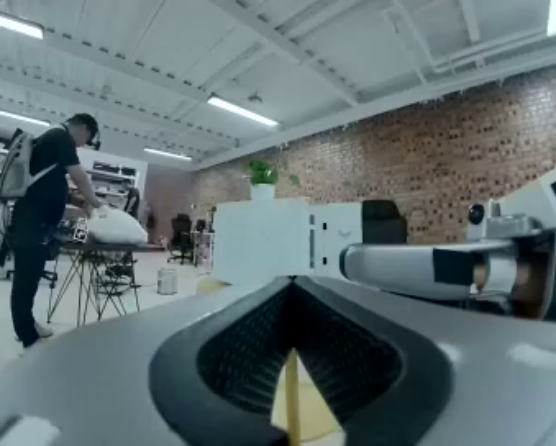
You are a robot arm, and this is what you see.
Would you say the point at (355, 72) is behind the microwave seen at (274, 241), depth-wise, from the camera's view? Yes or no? yes
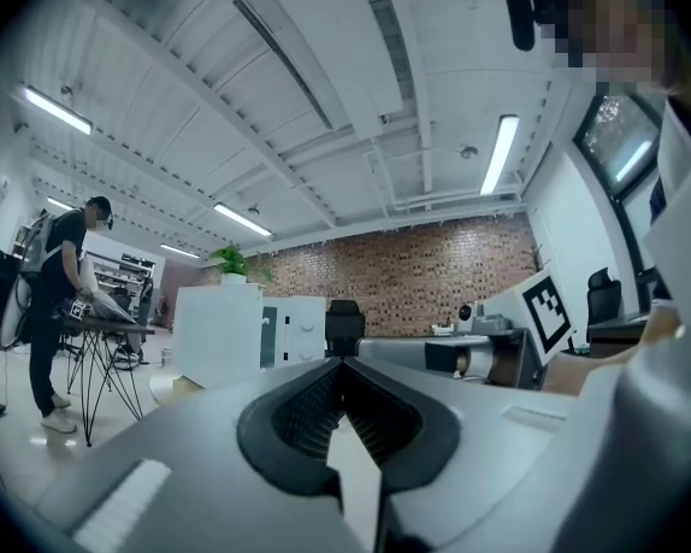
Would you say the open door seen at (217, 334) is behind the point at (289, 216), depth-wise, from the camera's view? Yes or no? no
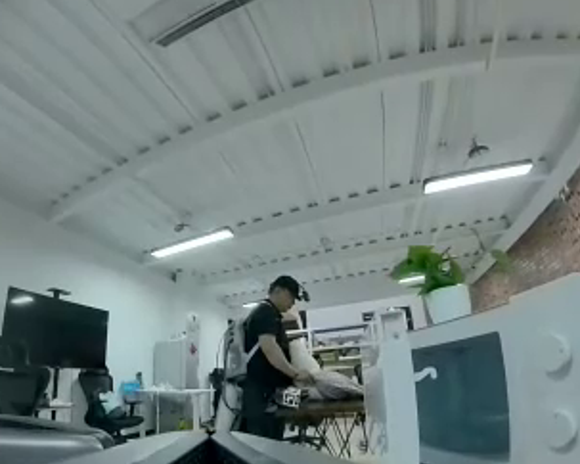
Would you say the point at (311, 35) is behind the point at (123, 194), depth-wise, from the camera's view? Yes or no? no
